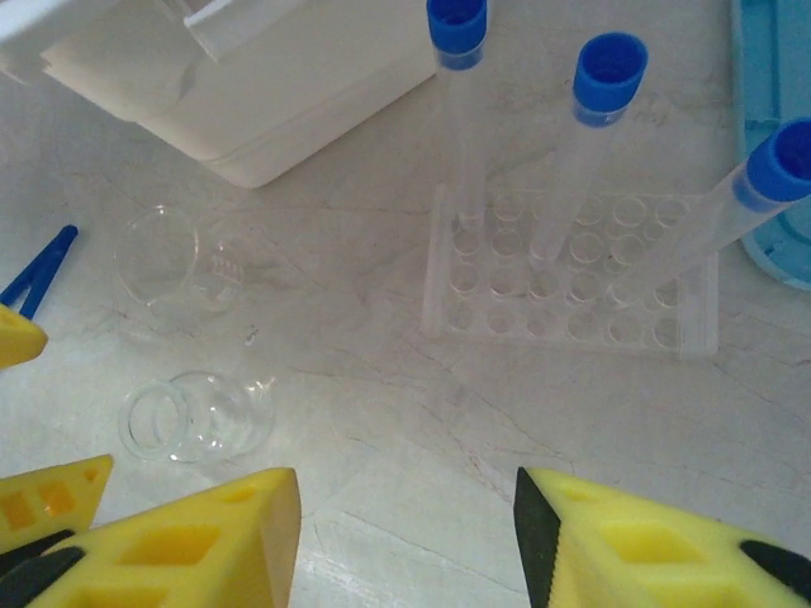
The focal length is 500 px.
### If a spotlight sweeping sideways lit the blue lid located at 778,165 first and then the blue cap located at 612,62, which way was it moving, right or left?
left

### To correct an aim that landed on the blue cap located at 612,62 when the blue lid was the target, which way in the image should it move, left or right?
right

### If y grows downward from the top of the photo, does the blue lid have a smaller y than the blue cap located at 612,62?
no

### Which of the blue lid or the blue cap located at 612,62 leaves more empty space between itself and the top of the image?
the blue lid

